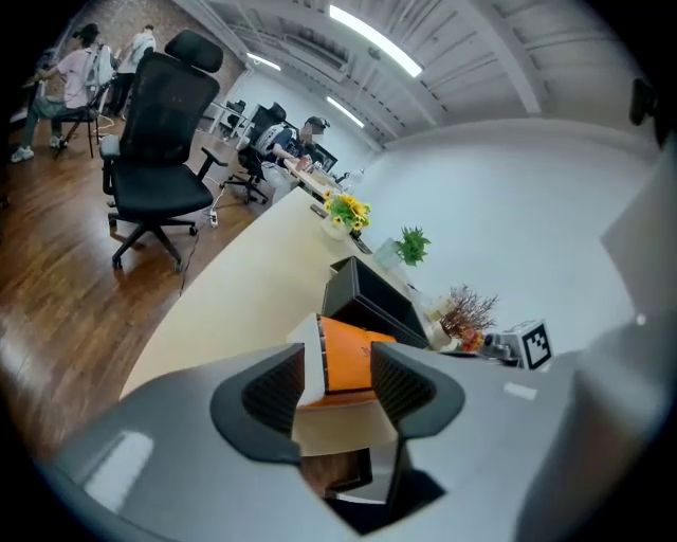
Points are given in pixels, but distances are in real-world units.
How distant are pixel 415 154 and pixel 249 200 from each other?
2.895m

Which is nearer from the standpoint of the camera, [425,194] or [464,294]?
[464,294]

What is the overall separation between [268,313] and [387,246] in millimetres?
723

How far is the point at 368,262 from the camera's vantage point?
2.389 feet

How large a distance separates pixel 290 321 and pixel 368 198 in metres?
3.251

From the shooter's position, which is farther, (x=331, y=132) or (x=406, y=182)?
(x=331, y=132)

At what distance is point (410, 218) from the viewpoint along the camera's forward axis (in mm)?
1640

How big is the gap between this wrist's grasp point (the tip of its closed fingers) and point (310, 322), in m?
0.067

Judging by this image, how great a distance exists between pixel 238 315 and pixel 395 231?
183.9cm

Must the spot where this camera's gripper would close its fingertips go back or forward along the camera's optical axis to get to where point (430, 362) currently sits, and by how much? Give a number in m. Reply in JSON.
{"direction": "back", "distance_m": 0.052}

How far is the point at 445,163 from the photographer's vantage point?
1555 mm

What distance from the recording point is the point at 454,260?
38.96 inches

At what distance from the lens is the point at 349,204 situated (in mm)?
540

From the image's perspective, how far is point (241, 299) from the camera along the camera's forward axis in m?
0.194

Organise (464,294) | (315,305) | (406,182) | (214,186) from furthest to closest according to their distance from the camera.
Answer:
1. (406,182)
2. (214,186)
3. (464,294)
4. (315,305)

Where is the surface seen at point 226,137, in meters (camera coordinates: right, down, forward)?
(-3.051, -3.601, 3.064)

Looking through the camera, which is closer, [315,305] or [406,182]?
[315,305]

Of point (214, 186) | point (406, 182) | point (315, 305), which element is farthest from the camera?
point (406, 182)

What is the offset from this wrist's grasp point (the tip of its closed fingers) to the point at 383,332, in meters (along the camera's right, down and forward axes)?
(0.066, 0.054, 0.140)

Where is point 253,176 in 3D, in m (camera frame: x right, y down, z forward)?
(-1.180, -1.281, 1.871)

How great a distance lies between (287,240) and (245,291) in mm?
196

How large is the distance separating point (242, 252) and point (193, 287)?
0.109 metres

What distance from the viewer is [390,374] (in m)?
0.073

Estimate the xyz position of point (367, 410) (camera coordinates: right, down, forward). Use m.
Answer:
(0.043, 0.211, 0.190)

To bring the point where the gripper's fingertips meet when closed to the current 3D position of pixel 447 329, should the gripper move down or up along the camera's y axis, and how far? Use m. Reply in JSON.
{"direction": "down", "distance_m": 0.168}

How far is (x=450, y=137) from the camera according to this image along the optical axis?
172.5 centimetres

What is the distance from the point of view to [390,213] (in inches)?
80.42
